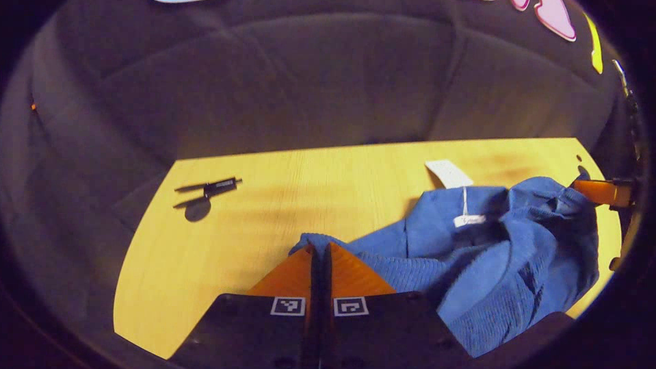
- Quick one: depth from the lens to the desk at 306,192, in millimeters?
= 350
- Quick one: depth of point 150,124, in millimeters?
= 294
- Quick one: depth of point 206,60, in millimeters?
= 212
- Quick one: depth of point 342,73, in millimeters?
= 250
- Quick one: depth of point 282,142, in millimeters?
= 362
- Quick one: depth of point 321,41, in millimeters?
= 208
